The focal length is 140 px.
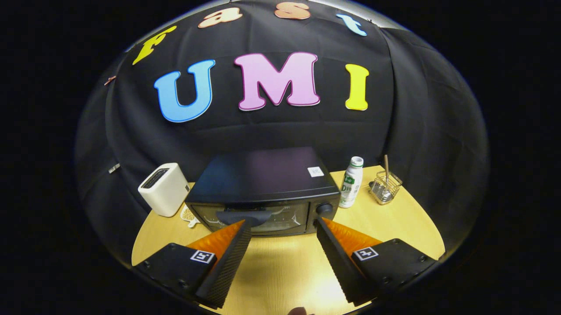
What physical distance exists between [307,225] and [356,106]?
2.343 feet

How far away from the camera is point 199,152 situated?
0.64 meters

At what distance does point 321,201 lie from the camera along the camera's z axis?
24.5 centimetres

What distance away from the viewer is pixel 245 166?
13.54 inches

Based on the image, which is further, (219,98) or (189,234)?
(219,98)

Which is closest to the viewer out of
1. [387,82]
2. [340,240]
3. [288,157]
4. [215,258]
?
[215,258]

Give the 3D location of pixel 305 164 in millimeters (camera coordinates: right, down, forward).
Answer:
(51, 4, 339)

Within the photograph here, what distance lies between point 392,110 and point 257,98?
84.4 cm

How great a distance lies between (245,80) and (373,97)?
69.2 centimetres

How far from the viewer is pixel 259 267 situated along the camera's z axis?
0.25 meters

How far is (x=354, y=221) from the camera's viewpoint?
0.37 meters

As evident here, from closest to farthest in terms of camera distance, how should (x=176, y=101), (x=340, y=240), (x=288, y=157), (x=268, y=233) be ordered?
1. (x=340, y=240)
2. (x=268, y=233)
3. (x=288, y=157)
4. (x=176, y=101)

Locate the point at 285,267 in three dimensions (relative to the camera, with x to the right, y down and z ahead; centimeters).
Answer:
(0.4, 28.7, 25.5)

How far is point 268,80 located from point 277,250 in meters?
0.71

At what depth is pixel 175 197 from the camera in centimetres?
43.3

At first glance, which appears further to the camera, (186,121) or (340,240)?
(186,121)

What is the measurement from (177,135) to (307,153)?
2.098ft

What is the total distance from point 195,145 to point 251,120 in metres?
0.32

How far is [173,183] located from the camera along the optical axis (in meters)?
0.43

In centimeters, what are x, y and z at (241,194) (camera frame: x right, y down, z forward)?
(-7.8, 6.7, 25.1)

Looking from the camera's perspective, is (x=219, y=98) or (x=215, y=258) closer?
(x=215, y=258)

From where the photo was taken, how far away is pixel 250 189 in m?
0.27

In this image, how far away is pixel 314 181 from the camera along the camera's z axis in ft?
0.90
